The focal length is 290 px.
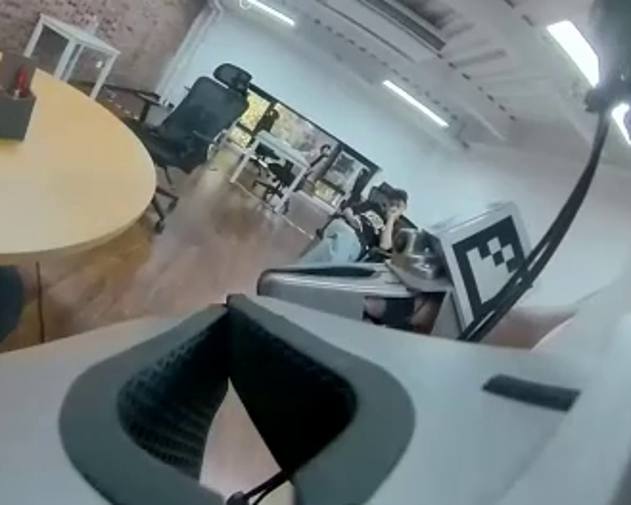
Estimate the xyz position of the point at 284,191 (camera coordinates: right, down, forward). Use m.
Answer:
(-0.401, -0.828, 3.929)

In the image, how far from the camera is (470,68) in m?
3.204

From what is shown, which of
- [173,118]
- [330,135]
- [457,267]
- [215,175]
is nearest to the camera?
[457,267]

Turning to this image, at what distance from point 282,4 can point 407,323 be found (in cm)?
505.8

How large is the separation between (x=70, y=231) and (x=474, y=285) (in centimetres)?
48.0

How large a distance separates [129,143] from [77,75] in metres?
3.345

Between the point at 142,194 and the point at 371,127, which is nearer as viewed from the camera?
the point at 142,194

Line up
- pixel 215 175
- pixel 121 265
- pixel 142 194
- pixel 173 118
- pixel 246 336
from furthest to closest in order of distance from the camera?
pixel 215 175
pixel 173 118
pixel 121 265
pixel 142 194
pixel 246 336

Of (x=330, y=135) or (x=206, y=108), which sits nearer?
(x=206, y=108)

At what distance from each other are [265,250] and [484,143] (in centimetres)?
428.6

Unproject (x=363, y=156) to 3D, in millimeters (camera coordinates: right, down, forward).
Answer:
(854, -1560, 4806)

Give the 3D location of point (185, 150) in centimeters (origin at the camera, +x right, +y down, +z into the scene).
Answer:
(-75.7, -58.2, 150.8)

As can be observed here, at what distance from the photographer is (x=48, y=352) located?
0.194 ft

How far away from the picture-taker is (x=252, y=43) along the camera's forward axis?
3.921 meters

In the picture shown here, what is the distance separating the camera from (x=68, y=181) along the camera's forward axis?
0.393 m

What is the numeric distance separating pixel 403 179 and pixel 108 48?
4809 mm

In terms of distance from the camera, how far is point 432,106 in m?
4.534

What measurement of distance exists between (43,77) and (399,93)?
476.1cm

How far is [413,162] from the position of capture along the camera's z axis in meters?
4.919

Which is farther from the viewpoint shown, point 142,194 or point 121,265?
point 121,265

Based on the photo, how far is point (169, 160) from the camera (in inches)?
57.73

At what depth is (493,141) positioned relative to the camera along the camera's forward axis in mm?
4475

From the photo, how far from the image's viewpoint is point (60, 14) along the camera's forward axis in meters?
1.440
